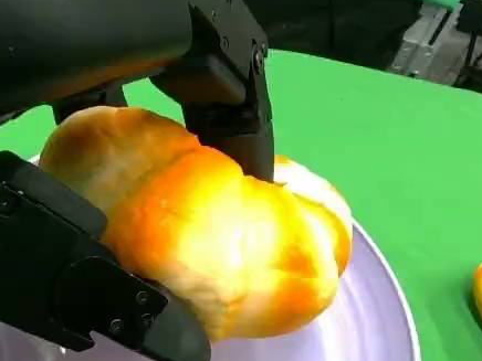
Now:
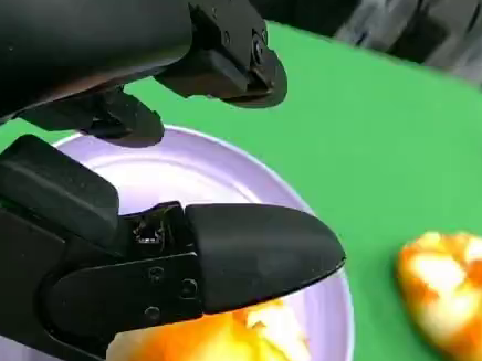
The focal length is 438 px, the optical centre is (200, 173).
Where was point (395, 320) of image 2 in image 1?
[480, 358]
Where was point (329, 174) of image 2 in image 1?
[379, 193]
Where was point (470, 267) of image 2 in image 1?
out of view
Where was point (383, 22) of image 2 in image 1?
[429, 65]
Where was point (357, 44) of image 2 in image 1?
hidden
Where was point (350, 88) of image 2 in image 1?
[397, 111]
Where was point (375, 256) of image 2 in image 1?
[444, 280]
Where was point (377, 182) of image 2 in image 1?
[437, 201]
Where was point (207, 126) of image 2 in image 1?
hidden
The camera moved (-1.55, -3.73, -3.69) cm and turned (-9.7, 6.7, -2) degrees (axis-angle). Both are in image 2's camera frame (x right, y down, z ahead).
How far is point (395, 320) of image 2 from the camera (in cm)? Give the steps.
In image 1: (480, 358)
Lens distortion: small
Corrected for the turn = (480, 358) rotated by (9.7, -6.7, 2) degrees = (396, 275)
Parallax in y = 275 - 320 = -45 px
Pixels from centre = 275 - 173 = 102 px
Depth = (focal length × move down - pixels from centre × move ahead) / parallax = (438 × (-3.73) - 102 × (-3.69)) / (-45) = (-1633.74 - (-376.38)) / (-45) = -1257.36 / (-45) = 27.9 cm
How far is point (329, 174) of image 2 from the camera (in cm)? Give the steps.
In image 1: (379, 193)
Lens distortion: small
Corrected for the turn = (379, 193) rotated by (9.7, -6.7, 2) degrees = (323, 124)
Parallax in y = 124 - 174 = -50 px
Pixels from centre = 124 - 173 = -49 px
Depth = (focal length × move down - pixels from centre × move ahead) / parallax = (438 × (-3.73) - (-49) × (-3.69)) / (-50) = (-1633.74 - 180.81) / (-50) = -1814.55 / (-50) = 36.3 cm
